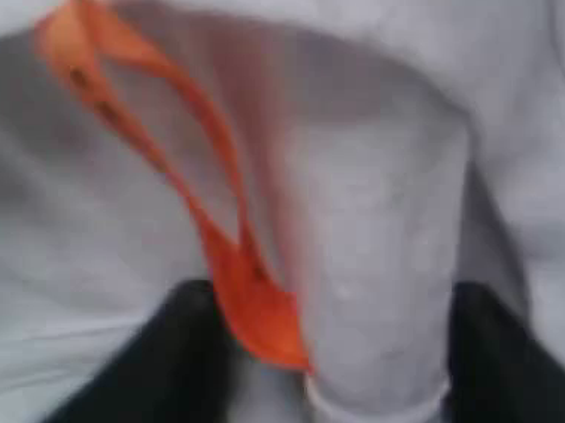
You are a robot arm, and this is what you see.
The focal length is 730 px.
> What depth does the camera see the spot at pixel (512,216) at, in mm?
I'd estimate 107 millimeters.
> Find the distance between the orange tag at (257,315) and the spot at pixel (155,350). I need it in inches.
Around 0.8 inches.
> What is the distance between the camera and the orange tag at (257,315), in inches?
It's 4.3 inches away.
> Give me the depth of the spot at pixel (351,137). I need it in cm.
Maybe 9.0 centimeters.
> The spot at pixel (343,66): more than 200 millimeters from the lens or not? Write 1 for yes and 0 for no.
0
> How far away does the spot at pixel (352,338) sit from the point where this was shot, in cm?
Approximately 9.7 centimeters.
